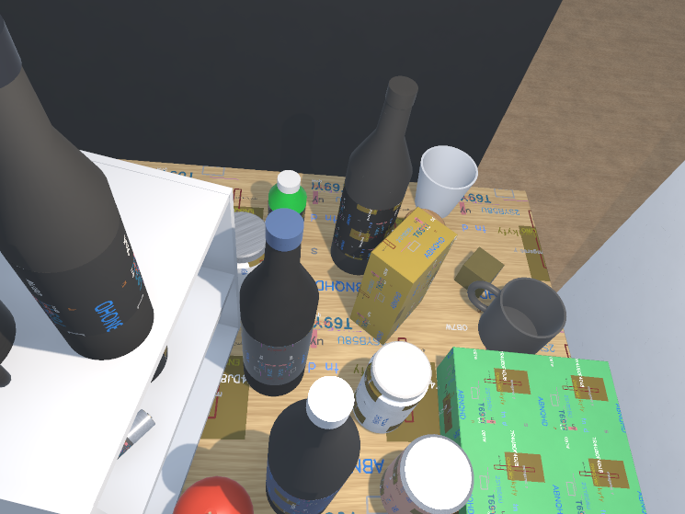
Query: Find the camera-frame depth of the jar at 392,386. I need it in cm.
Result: 53 cm.
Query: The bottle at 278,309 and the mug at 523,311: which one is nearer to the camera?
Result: The bottle.
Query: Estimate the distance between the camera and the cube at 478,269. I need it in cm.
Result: 73 cm.
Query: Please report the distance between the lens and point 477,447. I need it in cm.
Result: 56 cm.
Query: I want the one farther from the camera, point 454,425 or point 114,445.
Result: Point 454,425.
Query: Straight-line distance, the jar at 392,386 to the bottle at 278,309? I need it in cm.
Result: 15 cm.
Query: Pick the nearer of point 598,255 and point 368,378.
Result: Point 368,378.
